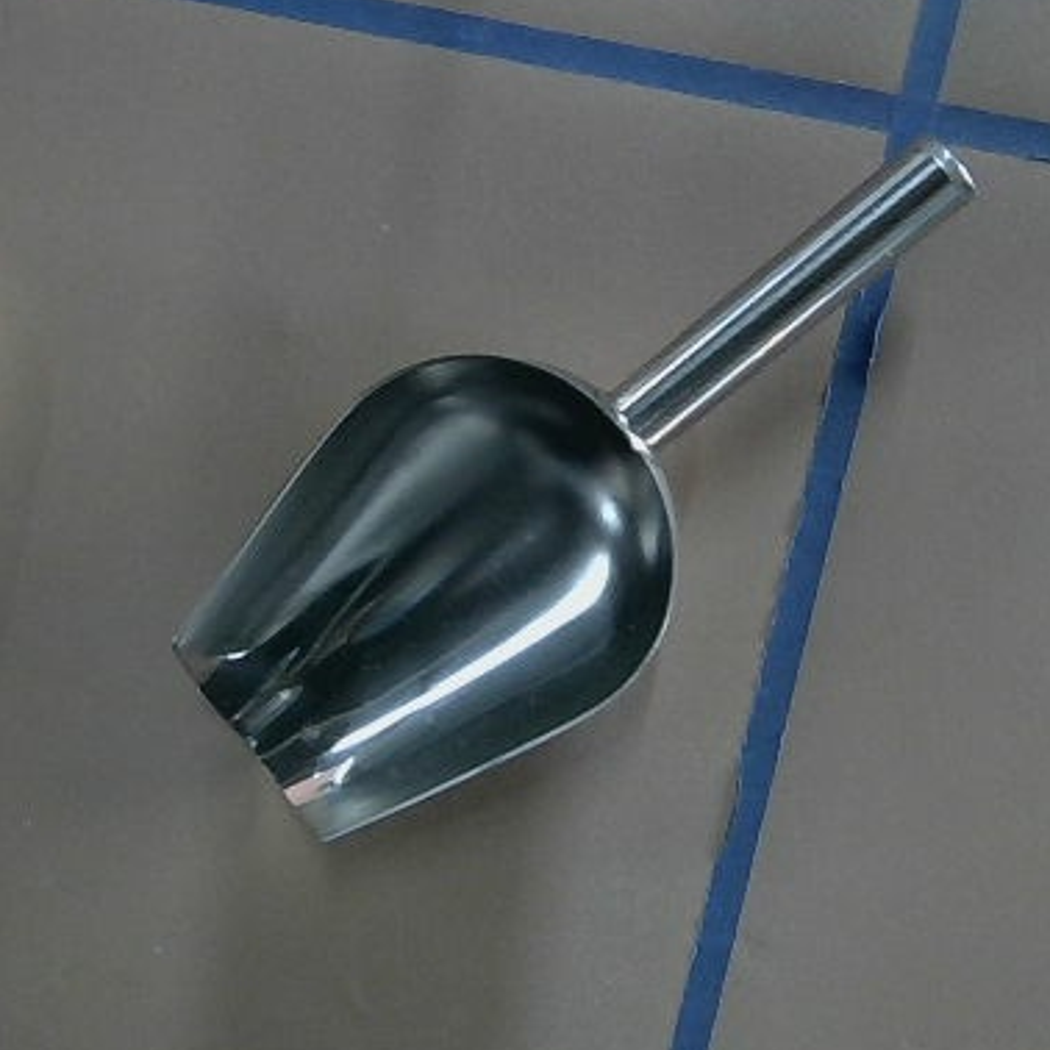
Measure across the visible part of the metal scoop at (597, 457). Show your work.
Actual span ≈ 23.6 cm
Edge pixels: (248, 740), (959, 165)
Span in the image = √((959 - 248)² + (740 - 165)²) = 914 px
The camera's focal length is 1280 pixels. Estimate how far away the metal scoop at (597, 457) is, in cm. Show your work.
Depth = focal length × actual span / span in the image = 1280 × 23.6 / 914 = 33.1 cm
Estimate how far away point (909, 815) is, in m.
0.348
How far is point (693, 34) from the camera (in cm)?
34.7
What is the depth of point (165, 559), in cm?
37.1
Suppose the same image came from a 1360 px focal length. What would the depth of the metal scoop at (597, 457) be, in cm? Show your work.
Depth = focal length × actual span / span in the image = 1360 × 23.6 / 914 = 35.1 cm
